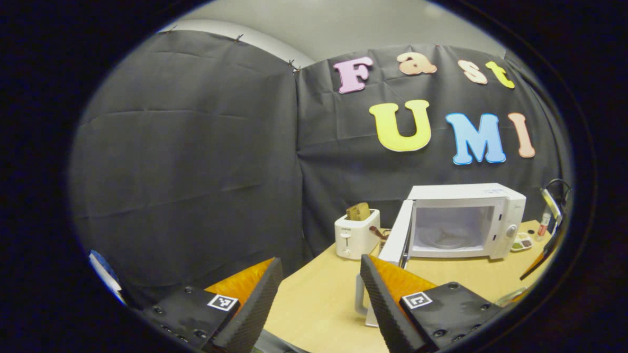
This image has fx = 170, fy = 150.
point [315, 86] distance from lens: 108cm.
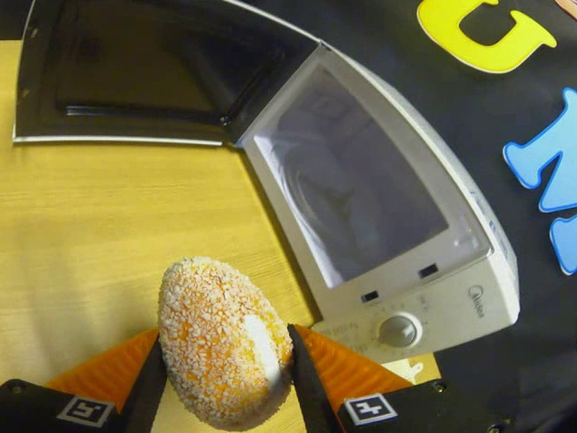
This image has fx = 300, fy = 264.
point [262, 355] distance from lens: 11cm.
